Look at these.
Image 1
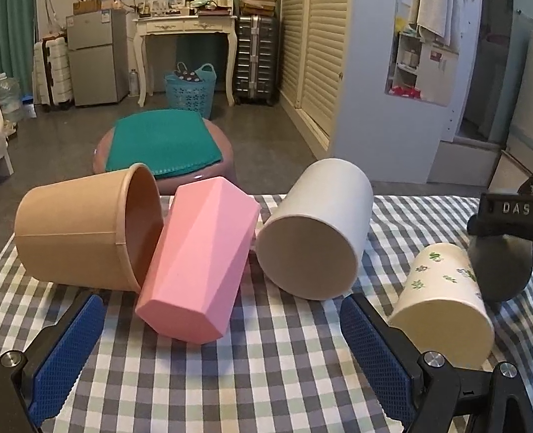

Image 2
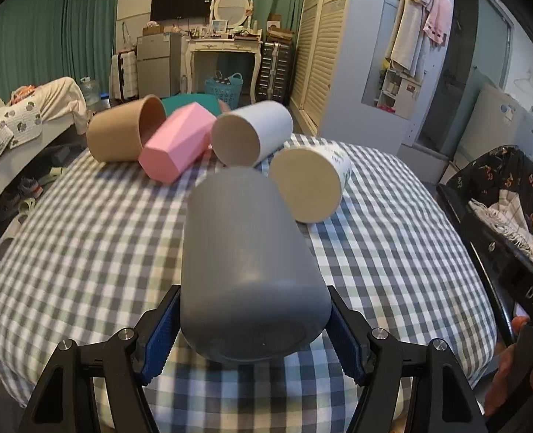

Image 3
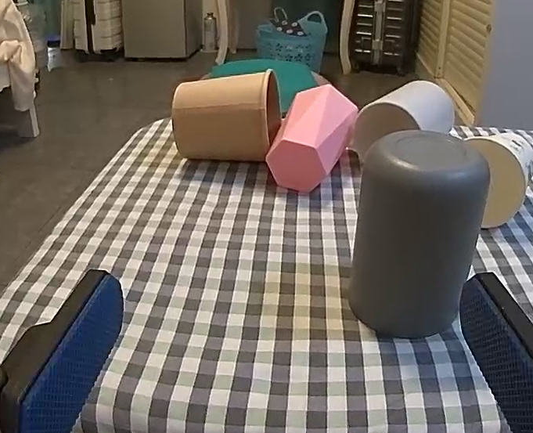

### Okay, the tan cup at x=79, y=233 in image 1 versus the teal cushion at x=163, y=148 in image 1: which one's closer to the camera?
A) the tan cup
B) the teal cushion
A

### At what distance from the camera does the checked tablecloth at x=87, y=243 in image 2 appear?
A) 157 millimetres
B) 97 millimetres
A

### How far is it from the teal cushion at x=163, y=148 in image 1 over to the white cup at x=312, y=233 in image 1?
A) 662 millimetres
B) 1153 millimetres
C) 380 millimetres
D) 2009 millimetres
C

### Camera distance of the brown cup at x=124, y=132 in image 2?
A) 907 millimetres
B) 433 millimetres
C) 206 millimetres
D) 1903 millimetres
C

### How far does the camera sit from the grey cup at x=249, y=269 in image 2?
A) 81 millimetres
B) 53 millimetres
A

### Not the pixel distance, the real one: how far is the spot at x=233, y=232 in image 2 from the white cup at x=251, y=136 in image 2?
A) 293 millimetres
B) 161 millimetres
B

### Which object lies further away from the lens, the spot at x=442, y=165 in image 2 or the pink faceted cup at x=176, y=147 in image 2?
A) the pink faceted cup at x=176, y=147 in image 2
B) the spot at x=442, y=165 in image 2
B

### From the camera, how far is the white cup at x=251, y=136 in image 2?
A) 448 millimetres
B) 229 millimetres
B

